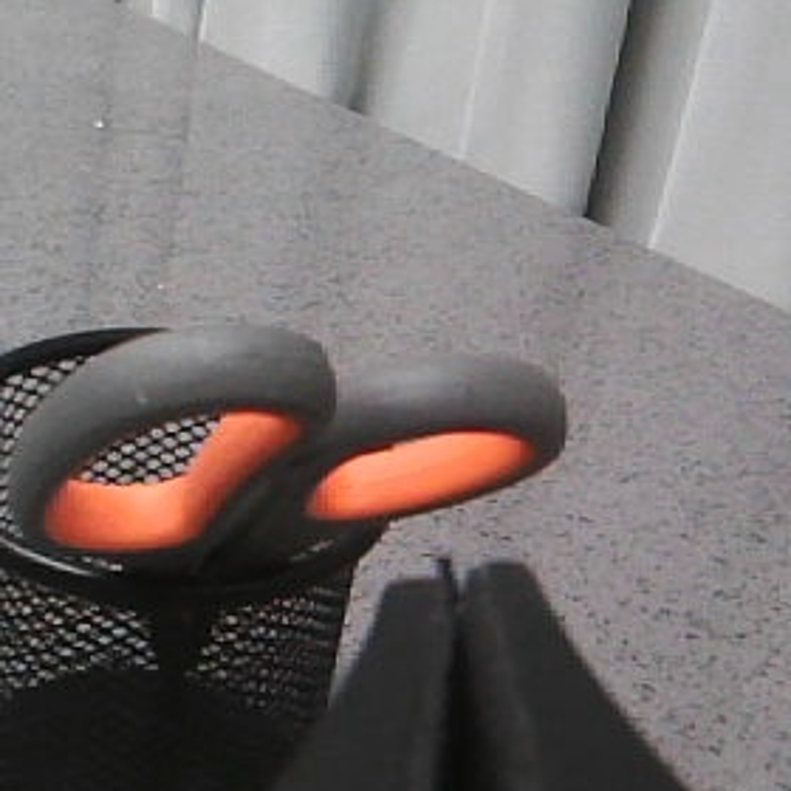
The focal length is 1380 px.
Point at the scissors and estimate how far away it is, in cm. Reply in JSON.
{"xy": [235, 402], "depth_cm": 16.8}
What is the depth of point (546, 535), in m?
0.437
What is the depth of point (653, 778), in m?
0.080
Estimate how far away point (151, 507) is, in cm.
21.6
